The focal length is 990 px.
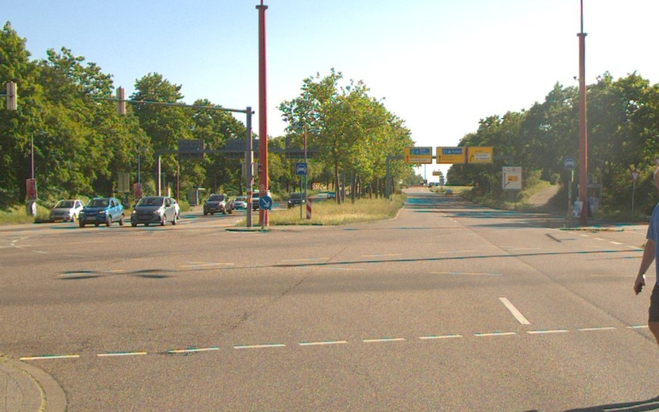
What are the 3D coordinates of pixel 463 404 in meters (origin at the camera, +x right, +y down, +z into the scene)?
(1.03, 1.45, 7.57)

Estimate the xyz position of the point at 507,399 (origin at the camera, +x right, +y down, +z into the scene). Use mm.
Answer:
(1396, 1449, 7733)

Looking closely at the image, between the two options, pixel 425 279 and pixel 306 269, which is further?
pixel 306 269

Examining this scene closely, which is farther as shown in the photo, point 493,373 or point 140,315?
point 140,315

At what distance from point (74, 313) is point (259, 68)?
117ft

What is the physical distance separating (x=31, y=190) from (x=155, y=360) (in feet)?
216

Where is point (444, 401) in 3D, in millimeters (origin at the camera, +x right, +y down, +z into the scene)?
(899, 1452, 7721)

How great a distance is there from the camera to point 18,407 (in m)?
7.66

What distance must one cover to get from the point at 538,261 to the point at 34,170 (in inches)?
2318

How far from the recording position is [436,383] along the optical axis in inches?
330

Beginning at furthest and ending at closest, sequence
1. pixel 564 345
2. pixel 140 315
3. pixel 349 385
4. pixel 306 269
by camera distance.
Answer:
pixel 306 269, pixel 140 315, pixel 564 345, pixel 349 385

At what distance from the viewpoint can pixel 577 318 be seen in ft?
41.7

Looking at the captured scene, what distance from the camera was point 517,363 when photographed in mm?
9350

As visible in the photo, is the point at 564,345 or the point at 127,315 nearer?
the point at 564,345

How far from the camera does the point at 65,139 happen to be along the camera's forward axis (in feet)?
254

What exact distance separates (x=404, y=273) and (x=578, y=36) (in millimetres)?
37646

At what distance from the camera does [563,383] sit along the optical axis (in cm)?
828

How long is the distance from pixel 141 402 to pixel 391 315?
5686mm

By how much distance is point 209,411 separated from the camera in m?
7.26

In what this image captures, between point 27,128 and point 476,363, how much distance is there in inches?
2674

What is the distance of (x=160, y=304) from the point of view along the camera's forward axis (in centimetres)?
1438

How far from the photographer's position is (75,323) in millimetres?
12572

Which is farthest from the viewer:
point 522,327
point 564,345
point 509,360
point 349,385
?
point 522,327
